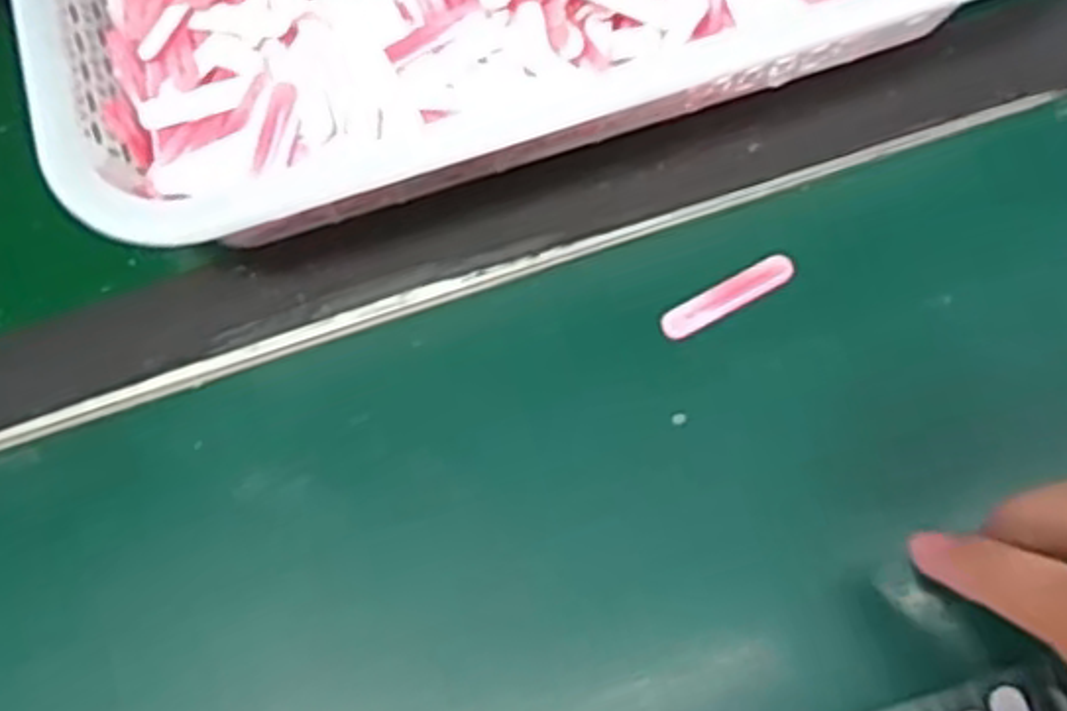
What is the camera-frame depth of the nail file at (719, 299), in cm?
41.6
